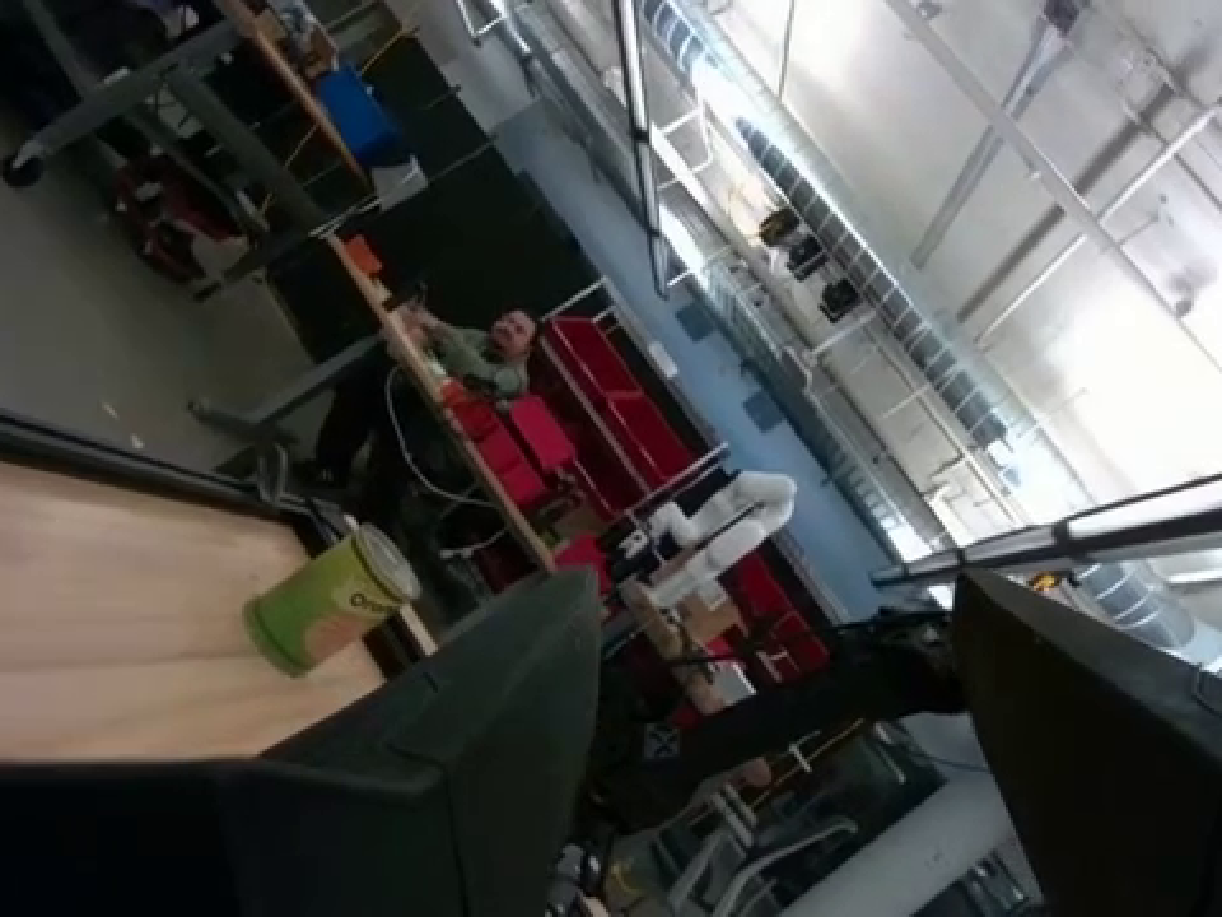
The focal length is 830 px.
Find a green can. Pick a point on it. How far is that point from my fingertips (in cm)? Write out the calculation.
Where the fingertips would meet: pixel (789, 610), depth ≈ 11.0 cm
Green can: pixel (347, 589), depth ≈ 58.6 cm
Forward = object depth - fingertip depth = 58.6 - 11.0 = 47.6 cm
Right of the fingertips ≈ -27.1 cm
Down from the fingertips ≈ 6.9 cm
Total distance = √(forward² + right² + down²) = √(47.6² + (-27.1)² + 6.9²) = 55.2 cm
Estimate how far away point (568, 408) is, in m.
3.92
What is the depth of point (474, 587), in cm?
345.9
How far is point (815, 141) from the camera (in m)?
4.22
